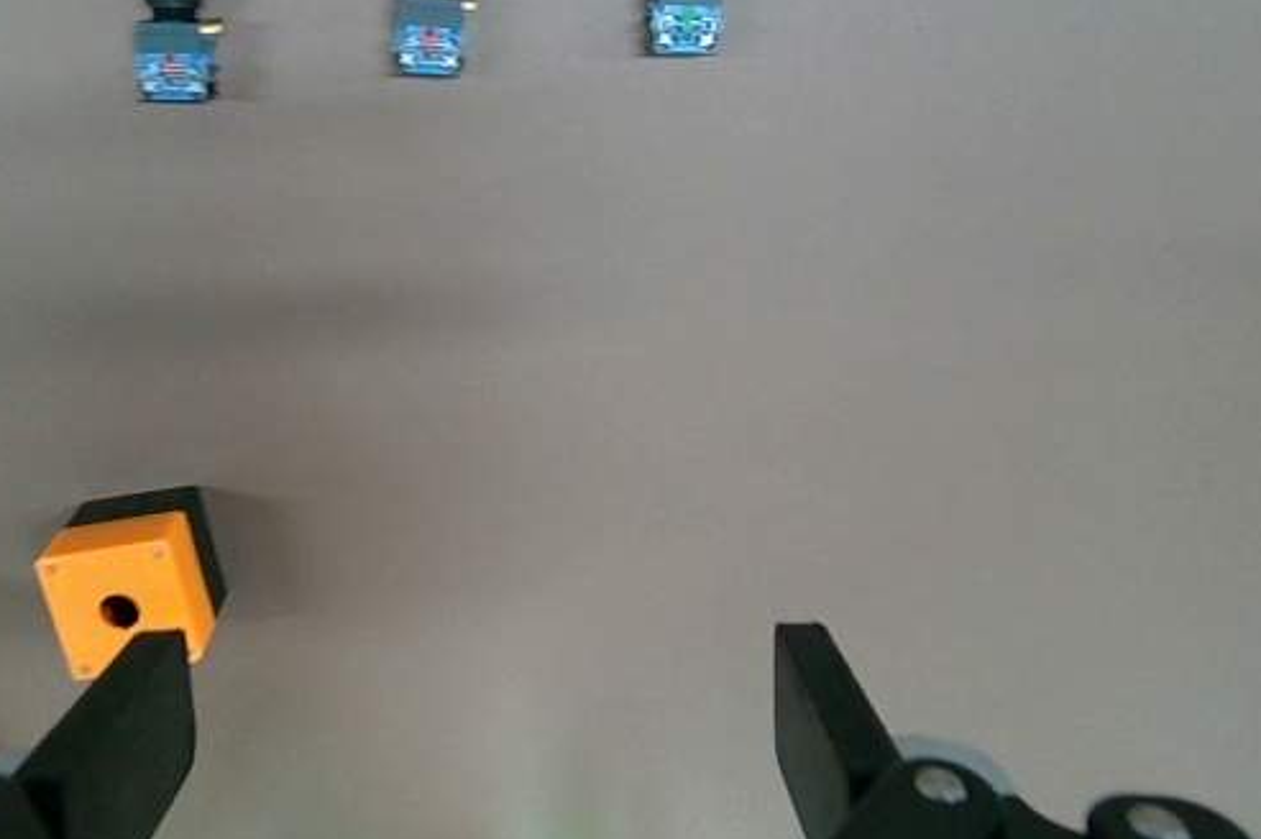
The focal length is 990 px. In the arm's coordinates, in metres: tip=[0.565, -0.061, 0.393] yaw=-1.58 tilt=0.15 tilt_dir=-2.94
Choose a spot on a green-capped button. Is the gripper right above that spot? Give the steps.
Green-capped button: pixel (170, 11)
Spot straight below the gripper: (498, 203)
Gap right in the picture ≈ -0.161 m
Gap up in the picture ≈ 0.106 m
Picture right, in the arm's axes = (cos(yaw), sin(yaw)) = (cos(-1.58), sin(-1.58)) = (-0.009, -1.000)
Picture up, in the arm's axes = (-sin(yaw), cos(yaw)) = (1.000, -0.009)
Move = gap right × picture right + gap up × picture up = -0.161 × (-0.009, -1.000) + 0.106 × (1.000, -0.009) = (0.107, 0.160) m
New position = tip + move = (0.565, -0.061) + (0.107, 0.160) = (0.672, 0.099) m
Length of the move = √(0.107² + 0.160²) = 0.192 m
Lined up (within 0.02 m)? 0.192 ≥ 0.02, so no
